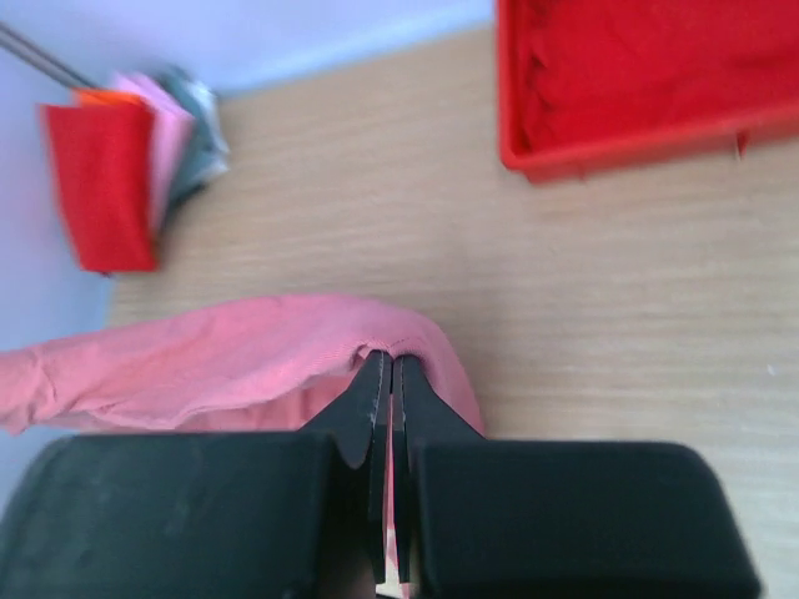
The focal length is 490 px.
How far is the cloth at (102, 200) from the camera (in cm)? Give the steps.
Physical size ≈ 27.8 cm
Opposite edges: (96, 92), (106, 272)
Apparent size = √((106 - 96)² + (272 - 92)²) = 180 px
Distance = focal length · physical size / apparent size = 490 · 27.8 / 180 = 75.7 cm
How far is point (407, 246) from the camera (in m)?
0.608
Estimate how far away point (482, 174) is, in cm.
59.0
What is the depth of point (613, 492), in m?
0.032
